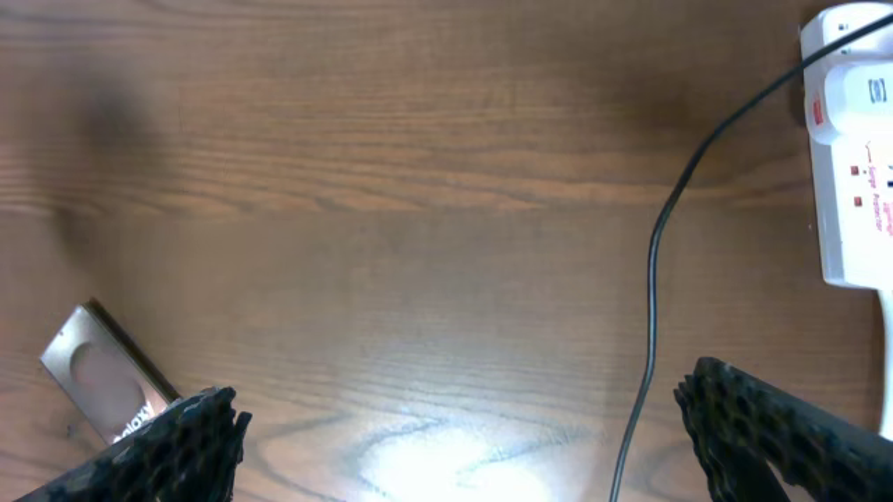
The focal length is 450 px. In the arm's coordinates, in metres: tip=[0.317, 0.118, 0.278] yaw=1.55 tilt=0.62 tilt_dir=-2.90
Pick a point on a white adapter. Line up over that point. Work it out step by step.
White adapter: pixel (847, 81)
Where the gripper would land: (508, 349)
Error right in the image ≈ 0.229 m
Error up in the image ≈ 0.177 m
Image right, in the arm's axes = (cos(yaw), sin(yaw)) = (cos(1.55), sin(1.55)) = (0.021, 1.000)
Image up, in the arm's axes = (-sin(yaw), cos(yaw)) = (-1.000, 0.021)
Move = error right · image right + error up · image up = 0.229 · (0.021, 1.000) + 0.177 · (-1.000, 0.021) = (-0.172, 0.233) m
New position = tip + move = (0.317, 0.118) + (-0.172, 0.233) = (0.145, 0.351) m
Distance to move = √((-0.172)² + 0.233²) = 0.290 m
Lined up before the move (within 0.02 m)? 0.290 ≥ 0.02, so no
